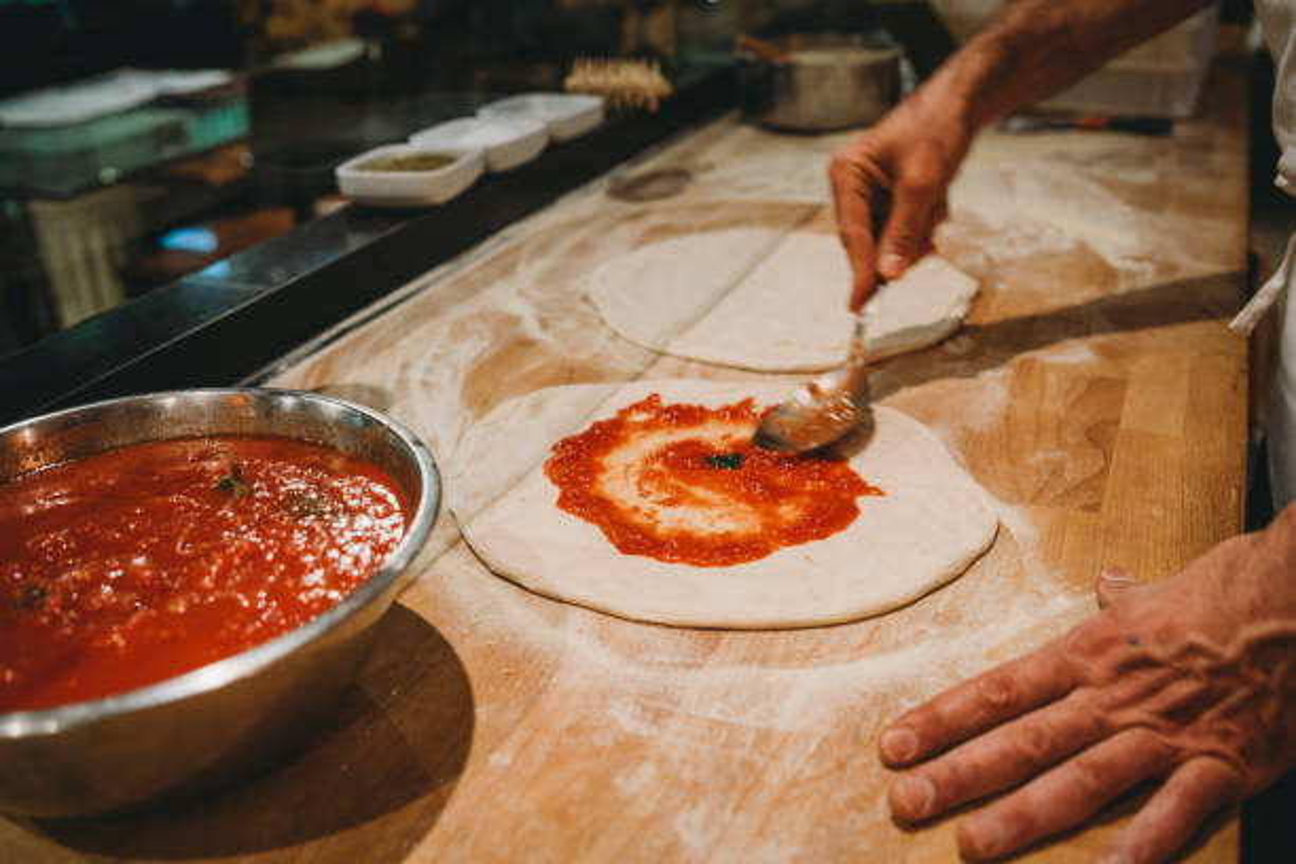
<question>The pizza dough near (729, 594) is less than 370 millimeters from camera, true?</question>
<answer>no</answer>
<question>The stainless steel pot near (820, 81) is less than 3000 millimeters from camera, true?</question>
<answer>yes</answer>
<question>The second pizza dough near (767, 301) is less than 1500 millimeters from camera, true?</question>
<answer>yes</answer>
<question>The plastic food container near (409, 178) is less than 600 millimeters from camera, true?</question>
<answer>no</answer>
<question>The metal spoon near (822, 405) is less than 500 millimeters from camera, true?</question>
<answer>no</answer>
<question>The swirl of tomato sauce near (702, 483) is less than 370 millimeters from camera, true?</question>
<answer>no</answer>
